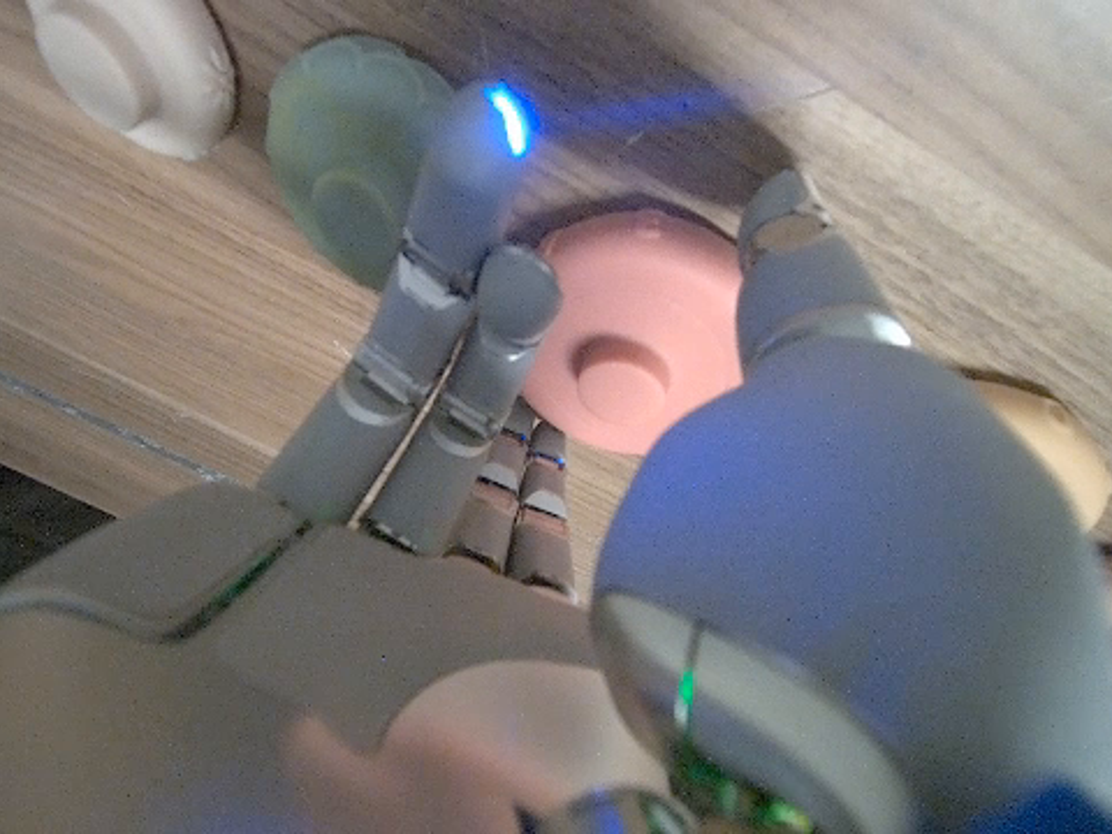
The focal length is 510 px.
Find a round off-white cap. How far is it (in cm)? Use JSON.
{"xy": [135, 54], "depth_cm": 12.8}
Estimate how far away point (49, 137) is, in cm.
18.1
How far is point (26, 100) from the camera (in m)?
0.17
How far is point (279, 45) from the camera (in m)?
0.13
